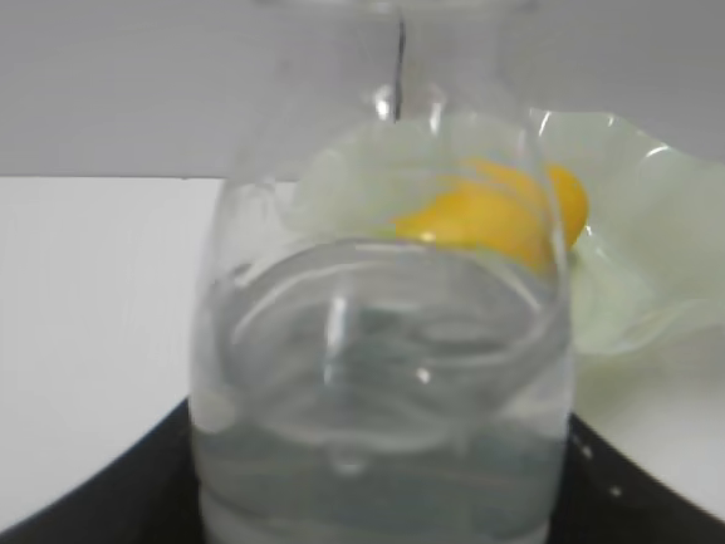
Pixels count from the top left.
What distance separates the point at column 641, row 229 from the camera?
Looks like 32.3 cm.
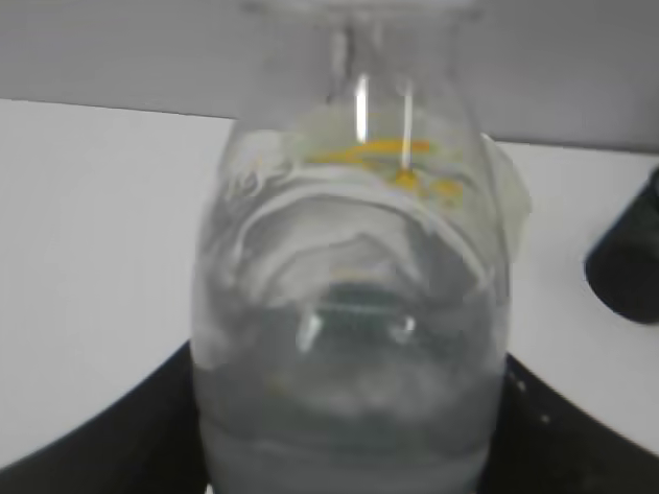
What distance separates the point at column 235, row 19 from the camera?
Looks like 42.3 cm.
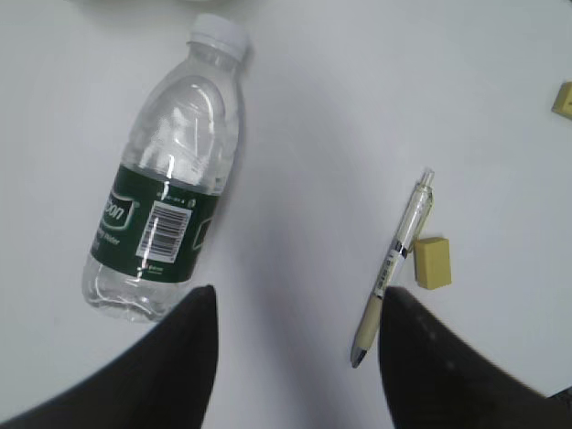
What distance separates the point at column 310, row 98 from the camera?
Looks like 29.2 cm.
